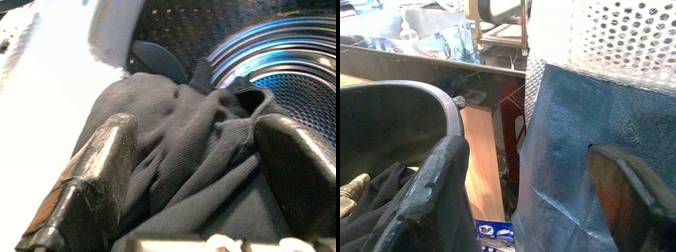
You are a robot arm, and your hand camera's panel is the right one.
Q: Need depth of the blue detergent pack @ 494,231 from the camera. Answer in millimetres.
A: 698 mm
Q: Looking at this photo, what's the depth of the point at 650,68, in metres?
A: 0.169 m
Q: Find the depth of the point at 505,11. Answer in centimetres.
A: 37.2 cm
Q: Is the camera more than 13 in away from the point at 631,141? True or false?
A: false
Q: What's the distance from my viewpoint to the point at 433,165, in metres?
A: 0.069 m
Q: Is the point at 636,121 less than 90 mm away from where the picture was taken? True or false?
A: false
